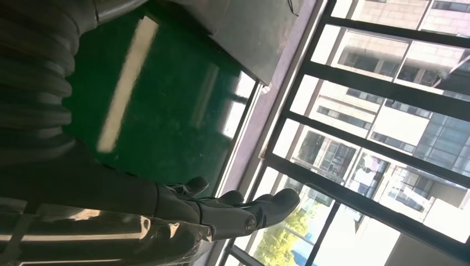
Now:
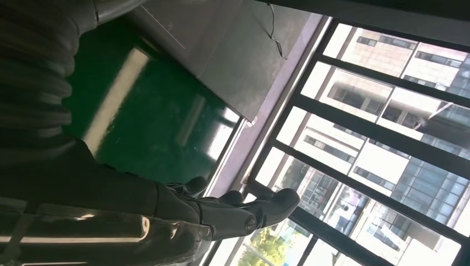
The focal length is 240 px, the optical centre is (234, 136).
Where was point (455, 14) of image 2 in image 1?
out of view
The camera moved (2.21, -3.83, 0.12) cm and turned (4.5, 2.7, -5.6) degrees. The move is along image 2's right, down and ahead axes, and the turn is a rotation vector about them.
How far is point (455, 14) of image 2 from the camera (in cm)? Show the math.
In image 1: out of view, so can't triangulate
Depth by eye ~ 21.5 cm
